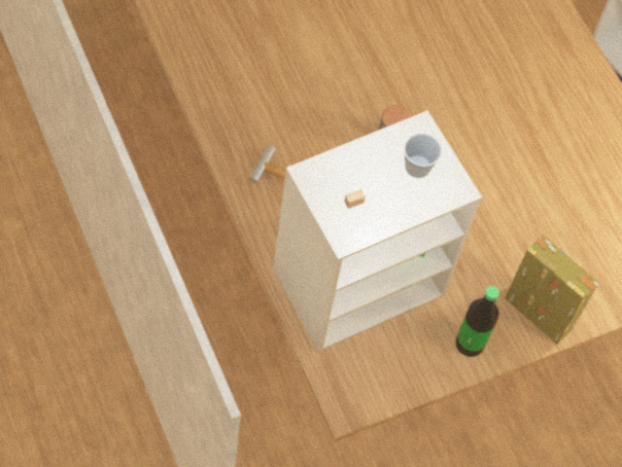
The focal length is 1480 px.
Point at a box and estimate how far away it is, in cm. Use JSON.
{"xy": [550, 289], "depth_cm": 358.4}
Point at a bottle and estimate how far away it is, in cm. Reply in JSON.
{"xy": [478, 324], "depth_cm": 353.9}
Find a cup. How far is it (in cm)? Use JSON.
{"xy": [421, 155], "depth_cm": 335.0}
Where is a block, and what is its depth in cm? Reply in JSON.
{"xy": [355, 198], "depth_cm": 325.6}
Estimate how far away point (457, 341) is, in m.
3.696
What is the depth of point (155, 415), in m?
4.315
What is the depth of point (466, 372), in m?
3.685
